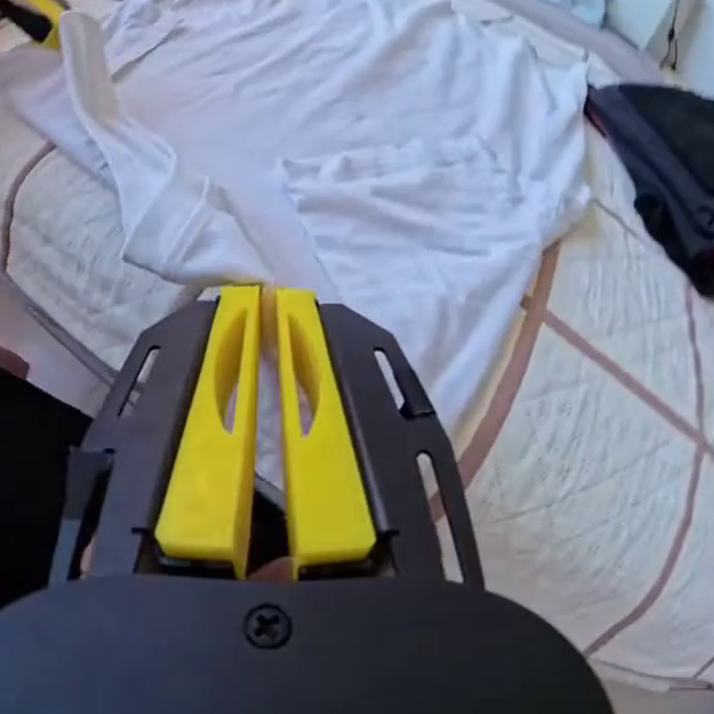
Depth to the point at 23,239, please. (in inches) 9.2 in.
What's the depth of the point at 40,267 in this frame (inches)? 9.4 in.
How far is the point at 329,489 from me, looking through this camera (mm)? 70 mm.
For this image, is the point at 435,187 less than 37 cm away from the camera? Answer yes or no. Yes.
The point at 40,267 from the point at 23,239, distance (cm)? 3.5 cm.
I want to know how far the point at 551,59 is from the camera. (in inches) 23.1 in.
